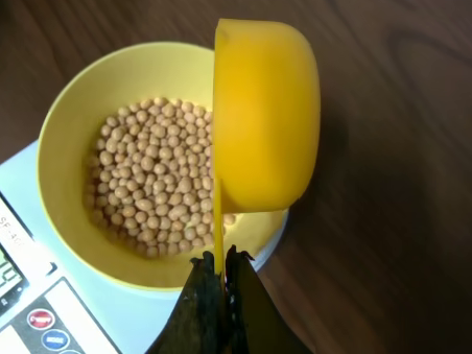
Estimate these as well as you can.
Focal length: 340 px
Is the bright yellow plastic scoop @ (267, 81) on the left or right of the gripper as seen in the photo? right
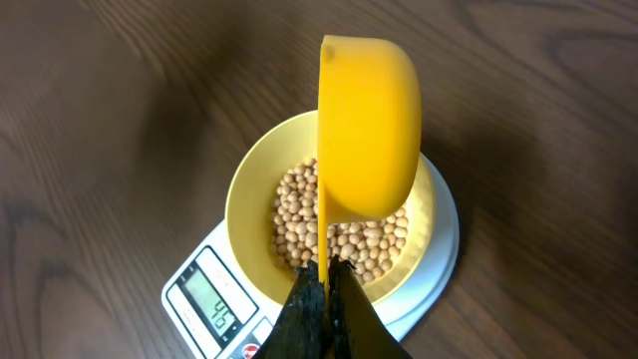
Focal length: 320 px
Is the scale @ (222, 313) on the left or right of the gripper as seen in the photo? left
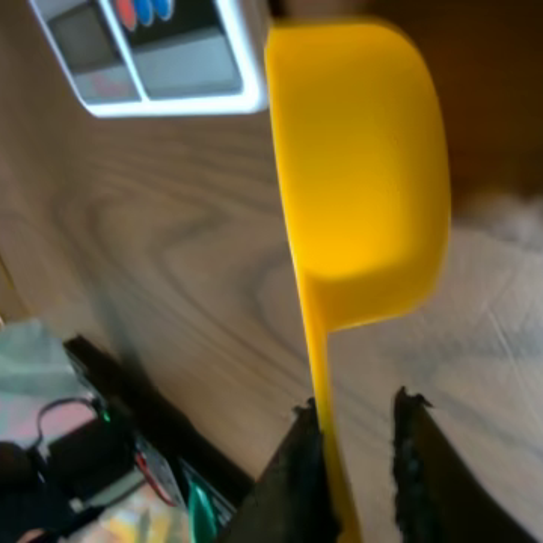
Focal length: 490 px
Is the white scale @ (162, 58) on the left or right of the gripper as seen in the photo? left
